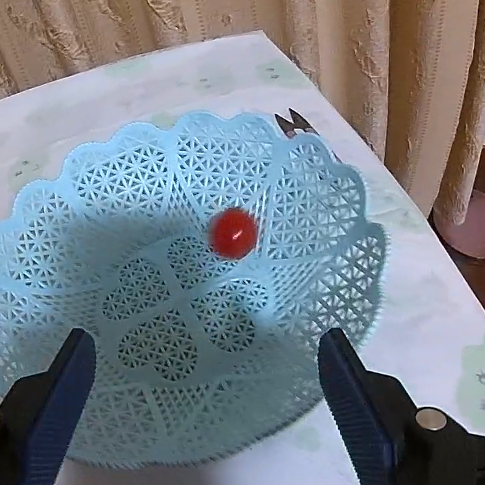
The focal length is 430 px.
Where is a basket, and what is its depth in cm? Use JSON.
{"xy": [43, 219], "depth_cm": 25.4}
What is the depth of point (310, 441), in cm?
17.4
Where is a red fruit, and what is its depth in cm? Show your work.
Location: (234, 233)
Opposite edges: (233, 207), (233, 260)
Apparent span = 260 − 207 = 53 px
Actual span ≈ 3.1 cm
Depth = focal length × actual span / apparent span = 430 × 3.1 / 53 = 25.2 cm
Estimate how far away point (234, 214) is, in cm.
24.5
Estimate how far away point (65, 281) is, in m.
0.250
